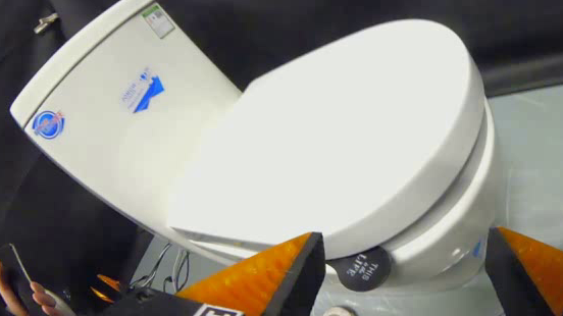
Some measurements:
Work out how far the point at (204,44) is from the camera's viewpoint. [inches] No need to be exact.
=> That's 35 in.
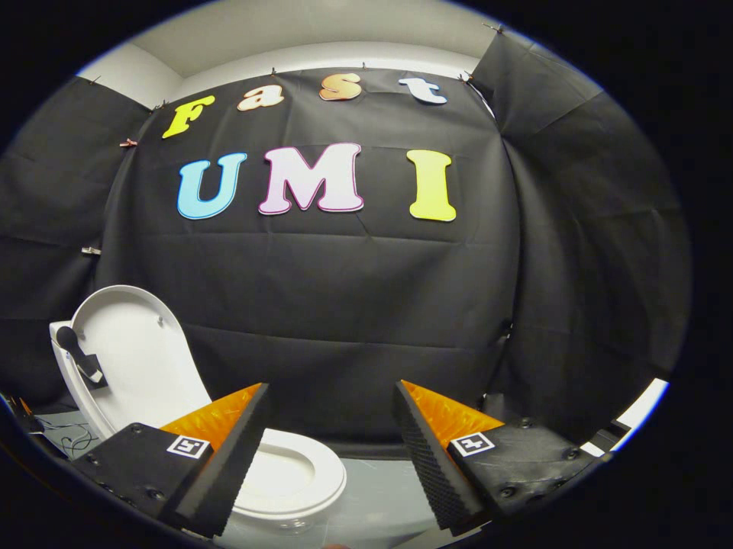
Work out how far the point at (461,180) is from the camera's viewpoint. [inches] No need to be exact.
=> That's 31 in.
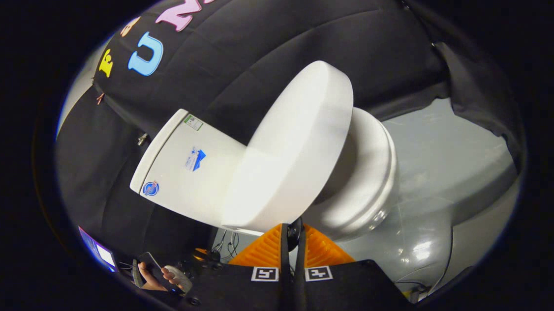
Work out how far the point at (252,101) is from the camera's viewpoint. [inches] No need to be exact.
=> That's 27 in.
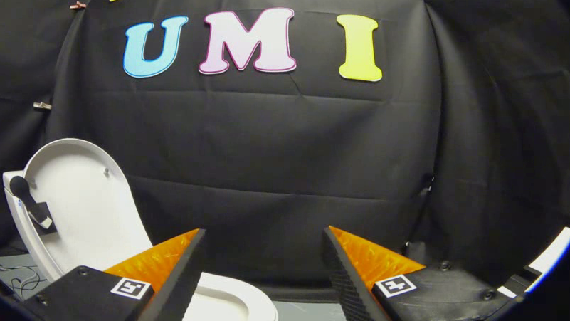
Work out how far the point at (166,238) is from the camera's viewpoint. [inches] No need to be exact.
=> That's 31 in.
